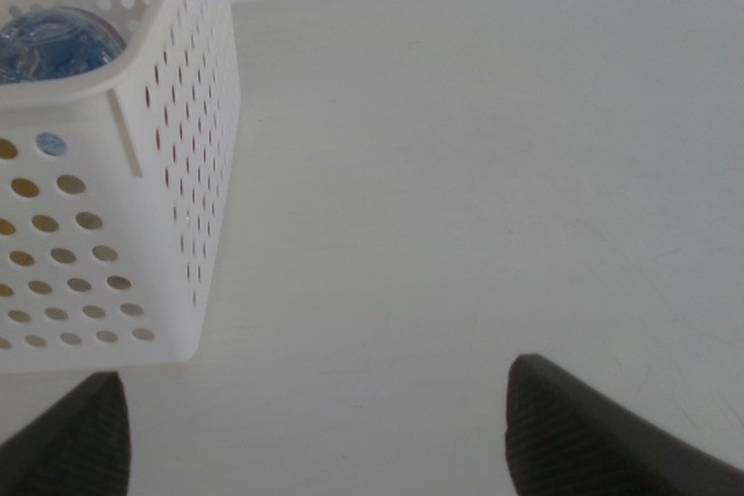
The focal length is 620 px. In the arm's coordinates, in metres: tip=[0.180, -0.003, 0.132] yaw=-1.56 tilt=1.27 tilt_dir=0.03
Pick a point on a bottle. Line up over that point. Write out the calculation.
Bottle: pixel (57, 42)
Where the gripper would land: below the image
Offset right in the image ≈ -0.125 m
Offset up in the image ≈ 0.237 m
Image right, in the arm's axes = (cos(yaw), sin(yaw)) = (cos(-1.56), sin(-1.56)) = (0.011, -1.000)
Image up, in the arm's axes = (-sin(yaw), cos(yaw)) = (1.000, 0.011)
Move = offset right × image right + offset up × image up = -0.125 × (0.011, -1.000) + 0.237 × (1.000, 0.011) = (0.236, 0.128) m
Goal = tip + move = (0.180, -0.003) + (0.236, 0.128) = (0.416, 0.125) m
Distance to move = √(0.236² + 0.128²) = 0.268 m
Lined up before the move (within 0.02 m)? 0.268 ≥ 0.02, so no
